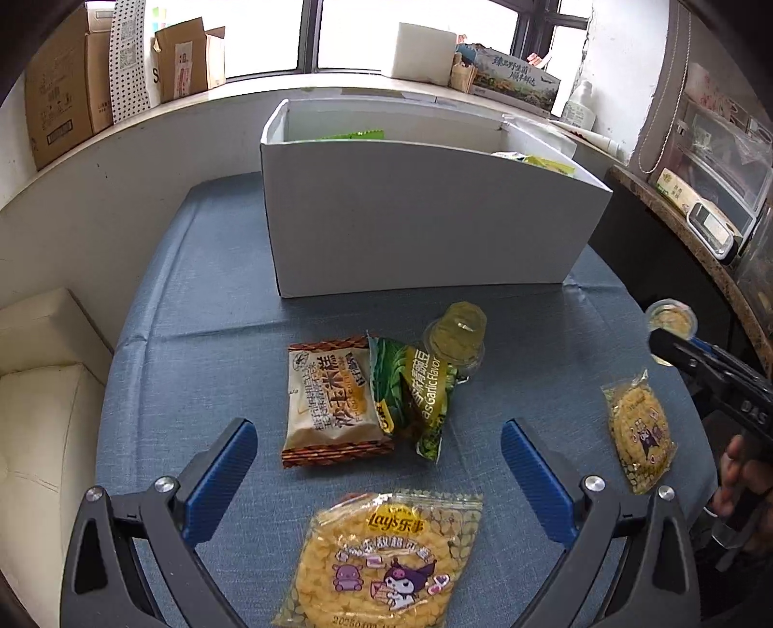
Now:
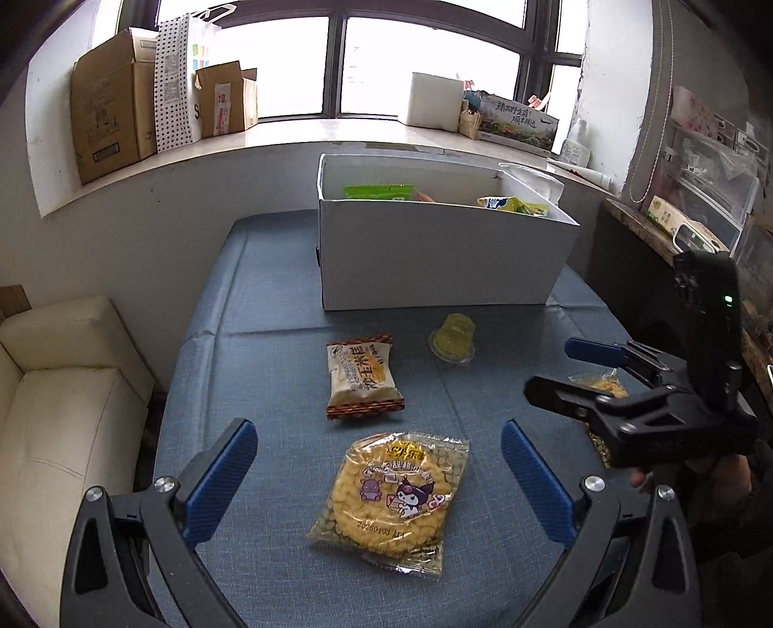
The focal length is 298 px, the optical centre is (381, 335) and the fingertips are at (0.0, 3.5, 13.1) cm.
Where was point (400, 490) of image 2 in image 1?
[388, 575]
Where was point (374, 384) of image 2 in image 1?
[349, 419]
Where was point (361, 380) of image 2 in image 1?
[331, 413]
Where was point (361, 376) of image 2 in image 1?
[330, 406]
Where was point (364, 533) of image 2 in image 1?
[343, 627]
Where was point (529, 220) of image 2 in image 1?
[557, 180]
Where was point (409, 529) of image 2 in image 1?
[402, 621]
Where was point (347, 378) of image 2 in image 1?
[310, 410]
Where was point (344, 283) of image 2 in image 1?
[305, 259]
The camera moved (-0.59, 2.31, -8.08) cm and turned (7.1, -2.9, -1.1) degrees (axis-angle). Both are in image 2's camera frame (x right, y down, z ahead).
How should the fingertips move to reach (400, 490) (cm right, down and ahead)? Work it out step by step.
Same point in image 1: (388, 575)
Lens distortion: too large to triangulate
Depth ≈ 16.9 cm
Right of the camera ≈ 1.2 cm
Down from the camera ≈ 9.8 cm
From the fingertips = (right, down, depth) − fingertips = (1.2, 9.8, 16.9) − (0.0, 3.5, 13.1) = (1.2, 6.3, 3.8) cm
Is that point where the fingertips would close? no
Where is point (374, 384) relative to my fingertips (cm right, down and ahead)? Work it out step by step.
Same point in image 1: (349, 419)
Lens distortion: small
With the camera's turn undone = (349, 419) rotated by (-7.1, 2.9, 1.1) degrees = (361, 460)
Shift in y = 460 − 384 = 76 px
Pixels from centre = 460 − 335 = 125 px
Depth = (focal length × move down − pixels from centre × move ahead) / shift = (298 × 2.31 − 125 × (-8.08)) / 76 = (688.38 − (-1010)) / 76 = 1698.38 / 76 = 22.3 cm
Right of the camera = (x − centre x) × depth / focal length = (374 − 381) × 22.3 / 298 = -0.5 cm
Down from the camera = (y − centre y) × depth / focal length = (384 − 335) × 22.3 / 298 = 3.7 cm
From the fingertips = (right, down, depth) − fingertips = (-0.5, 3.7, 22.3) − (0.0, 3.5, 13.1) = (-0.5, 0.2, 9.2) cm
Is that point where the fingertips would close? no
